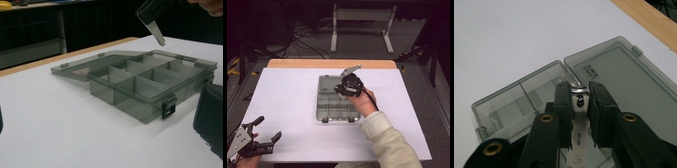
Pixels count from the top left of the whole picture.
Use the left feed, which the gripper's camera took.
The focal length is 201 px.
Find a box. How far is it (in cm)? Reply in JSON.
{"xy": [145, 81], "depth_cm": 30.8}
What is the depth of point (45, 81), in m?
0.424
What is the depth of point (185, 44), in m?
0.636
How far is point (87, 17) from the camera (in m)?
2.037
